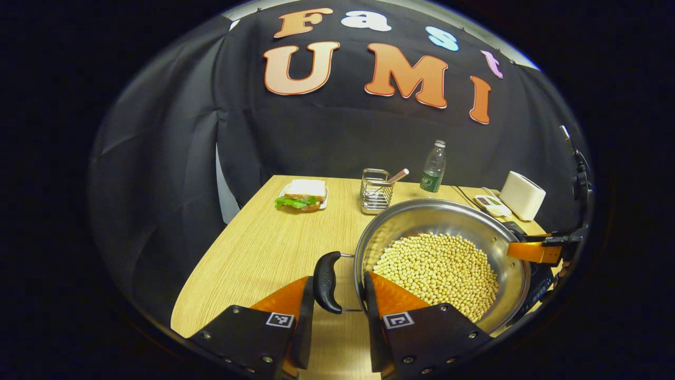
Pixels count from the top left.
(1) depth from camera for the steel pot at (421, 216)
Use millimeters. No need to be exact. Just the number.
Solution: 249
(2) Could you estimate how far the wooden table at (263, 248) is from the camera? Use millimeters. No need to be exact. Just the number.
Solution: 300
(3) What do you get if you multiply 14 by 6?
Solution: Multiplying 14 by 6 gives 84.
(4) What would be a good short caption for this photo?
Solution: Gripper at a pot of beans
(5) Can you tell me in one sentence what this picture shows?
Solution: A gripper with orange and black fingers holds the black handle of a metal pot of pale beans on a wooden table, with "Fast UMI" in big letters on the dark backdrop.
(6) The surface at (460, 146) and the plate at (324, 205): which one is nearer to the camera?
Solution: plate at (324, 205)
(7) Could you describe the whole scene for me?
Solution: A fisheye view looks over a light wooden table with a metal pot full of pale, bean-like pieces, and gripper fingers in orange and black by its handle. Behind the pot are a sandwich on a plate, a small wire basket, a clear bottle with a green label and a white appliance. A dark cloth backdrop carries colorful letters reading "Fast UMI".
